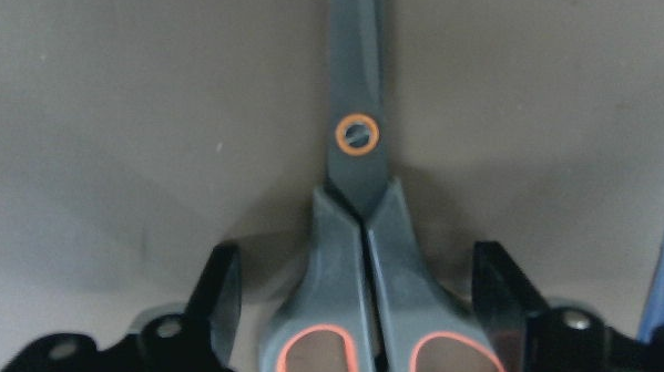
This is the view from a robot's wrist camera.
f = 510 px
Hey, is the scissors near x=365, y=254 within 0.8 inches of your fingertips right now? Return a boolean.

false

